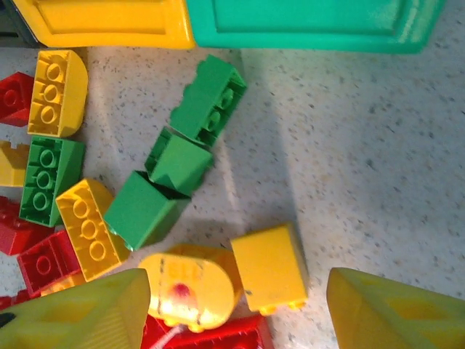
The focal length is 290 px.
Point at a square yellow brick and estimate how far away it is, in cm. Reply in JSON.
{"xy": [268, 267], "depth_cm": 14.8}
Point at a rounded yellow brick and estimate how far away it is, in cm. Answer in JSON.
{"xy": [192, 287], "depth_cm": 15.9}
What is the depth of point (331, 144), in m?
0.172
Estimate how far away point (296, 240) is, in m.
0.167
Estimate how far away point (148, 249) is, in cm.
20.4
